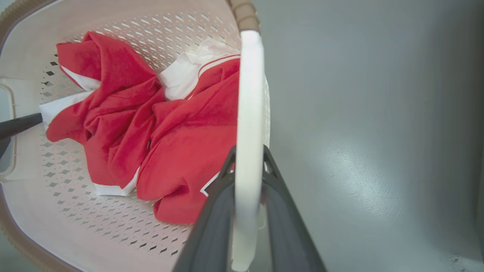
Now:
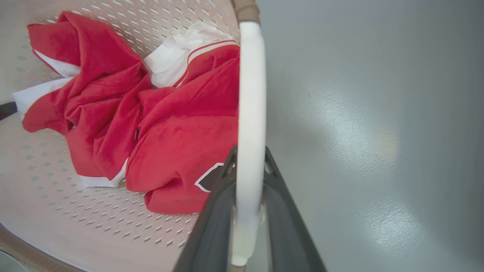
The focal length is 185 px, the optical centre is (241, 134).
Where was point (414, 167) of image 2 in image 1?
[370, 147]
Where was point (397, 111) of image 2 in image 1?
[358, 118]
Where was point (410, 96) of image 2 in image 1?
[363, 111]
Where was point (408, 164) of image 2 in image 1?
[366, 146]
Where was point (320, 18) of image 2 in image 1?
[318, 75]
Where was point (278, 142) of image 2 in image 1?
[296, 134]
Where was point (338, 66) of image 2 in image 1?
[327, 97]
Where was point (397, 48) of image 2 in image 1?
[355, 89]
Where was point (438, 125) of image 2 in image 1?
[379, 126]
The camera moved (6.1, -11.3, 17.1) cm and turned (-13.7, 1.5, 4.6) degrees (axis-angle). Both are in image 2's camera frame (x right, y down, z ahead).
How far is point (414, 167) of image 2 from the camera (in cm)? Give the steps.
Same point in image 1: (370, 147)
Lens distortion: too large to triangulate
Depth by eye: about 18.2 cm
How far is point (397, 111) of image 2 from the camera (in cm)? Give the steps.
Same point in image 1: (358, 118)
Lens distortion: small
Without the rotation = (358, 118) rotated by (13.7, -1.5, -4.6) degrees = (354, 62)
Parallax in y = 62 - 111 = -49 px
Pixels from centre = 62 - 134 = -72 px
Depth = (focal length * move down - pixels from centre * move ahead) / parallax = (185 * (-11.3) - (-72) * 17.1) / (-49) = (-2090.5 - (-1231.2)) / (-49) = -859.3 / (-49) = 17.5 cm
